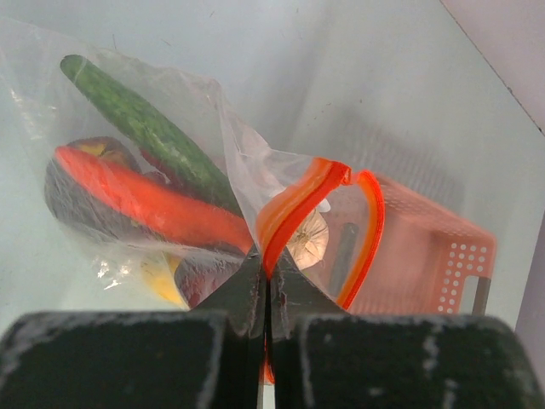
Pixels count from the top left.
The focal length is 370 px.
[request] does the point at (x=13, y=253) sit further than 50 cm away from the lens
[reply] no
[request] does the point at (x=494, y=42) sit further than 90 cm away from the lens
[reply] no
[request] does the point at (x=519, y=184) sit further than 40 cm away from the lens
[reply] yes
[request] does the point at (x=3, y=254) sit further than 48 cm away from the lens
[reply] no
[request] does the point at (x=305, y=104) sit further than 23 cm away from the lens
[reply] yes
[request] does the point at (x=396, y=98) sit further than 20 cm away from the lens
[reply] yes
